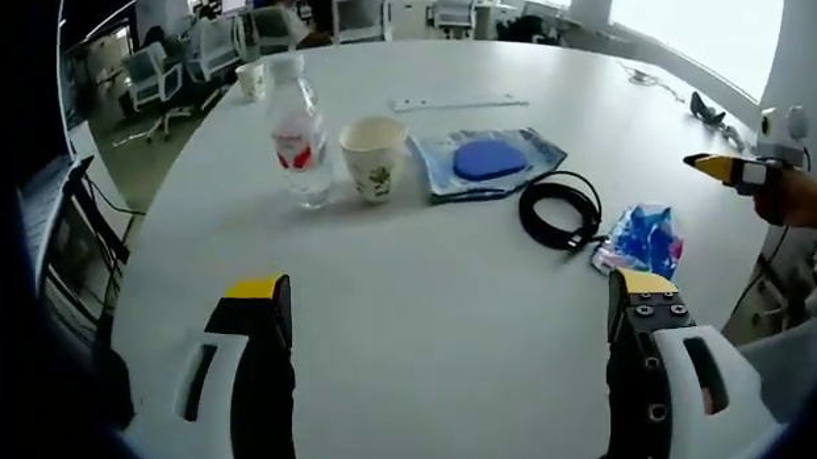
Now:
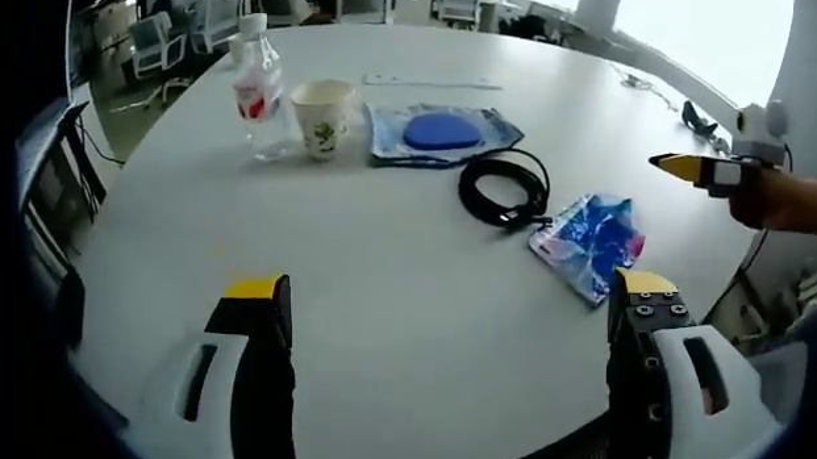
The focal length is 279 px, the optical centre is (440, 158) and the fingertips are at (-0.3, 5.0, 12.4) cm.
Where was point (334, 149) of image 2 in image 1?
[389, 191]
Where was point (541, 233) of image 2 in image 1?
[601, 251]
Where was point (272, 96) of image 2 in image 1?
[319, 143]
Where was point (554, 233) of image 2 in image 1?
[612, 249]
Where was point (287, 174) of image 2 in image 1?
[340, 221]
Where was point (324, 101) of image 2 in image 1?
[377, 146]
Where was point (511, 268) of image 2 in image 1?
[577, 290]
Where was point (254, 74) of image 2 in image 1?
[294, 120]
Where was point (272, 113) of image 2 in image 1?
[320, 161]
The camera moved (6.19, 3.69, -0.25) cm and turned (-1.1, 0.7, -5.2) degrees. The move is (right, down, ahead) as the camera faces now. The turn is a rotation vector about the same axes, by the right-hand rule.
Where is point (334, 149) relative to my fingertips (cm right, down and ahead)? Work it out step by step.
Match in image 1: (389, 191)
Lens distortion: too large to triangulate
Estimated depth ≈ 31.9 cm
Right of the camera ≈ -12.8 cm
Down from the camera ≈ -1.1 cm
From the fingertips = (right, down, depth) − fingertips = (-12.8, -1.1, 31.9) − (-0.3, 5.0, 12.4) = (-12.5, -6.1, 19.5) cm
Between the fingers? no
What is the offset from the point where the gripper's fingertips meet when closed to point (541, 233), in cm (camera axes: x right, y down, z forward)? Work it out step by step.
Match in image 1: (601, 251)
Lens distortion: too large to triangulate
Estimated depth ≈ 27.3 cm
Right of the camera ≈ 10.6 cm
Down from the camera ≈ 7.9 cm
From the fingertips = (right, down, depth) − fingertips = (10.6, 7.9, 27.3) − (-0.3, 5.0, 12.4) = (10.9, 2.9, 14.9) cm
Between the fingers? no
